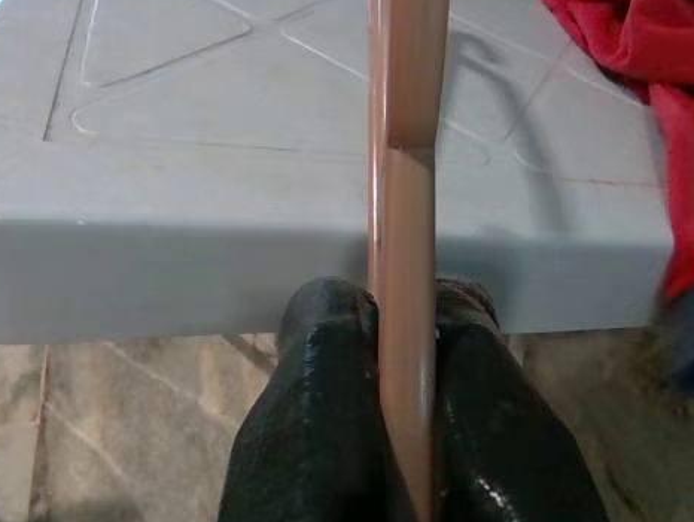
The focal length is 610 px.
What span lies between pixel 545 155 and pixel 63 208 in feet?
0.513

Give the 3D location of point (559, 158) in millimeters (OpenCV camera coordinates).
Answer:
(73, -35, 207)

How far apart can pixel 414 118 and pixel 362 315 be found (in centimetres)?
2.6

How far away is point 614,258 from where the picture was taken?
0.595ft

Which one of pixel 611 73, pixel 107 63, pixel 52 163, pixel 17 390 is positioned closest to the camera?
pixel 52 163

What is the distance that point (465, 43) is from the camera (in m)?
0.270

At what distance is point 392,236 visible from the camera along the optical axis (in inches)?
2.97

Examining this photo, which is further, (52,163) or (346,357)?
(52,163)

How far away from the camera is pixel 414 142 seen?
0.256 ft

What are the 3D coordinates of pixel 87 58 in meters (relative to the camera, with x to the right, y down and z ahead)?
(-0.069, -0.054, 0.161)

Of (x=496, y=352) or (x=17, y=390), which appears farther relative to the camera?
(x=17, y=390)

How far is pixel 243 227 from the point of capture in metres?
0.119

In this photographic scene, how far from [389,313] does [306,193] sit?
6.5 centimetres

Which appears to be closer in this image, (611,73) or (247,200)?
(247,200)

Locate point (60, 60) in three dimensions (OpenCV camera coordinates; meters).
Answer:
(-0.074, -0.052, 0.157)

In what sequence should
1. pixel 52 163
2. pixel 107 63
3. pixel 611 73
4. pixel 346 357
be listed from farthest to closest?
pixel 611 73 > pixel 107 63 > pixel 52 163 > pixel 346 357

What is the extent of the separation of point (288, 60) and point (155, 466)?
2.654 feet

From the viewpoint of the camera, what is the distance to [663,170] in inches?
8.55

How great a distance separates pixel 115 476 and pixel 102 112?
32.45 inches

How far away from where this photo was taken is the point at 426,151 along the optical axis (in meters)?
0.080

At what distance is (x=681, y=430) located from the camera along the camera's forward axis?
112.7 cm

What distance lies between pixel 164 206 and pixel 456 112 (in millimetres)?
129

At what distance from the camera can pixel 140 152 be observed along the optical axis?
0.427ft
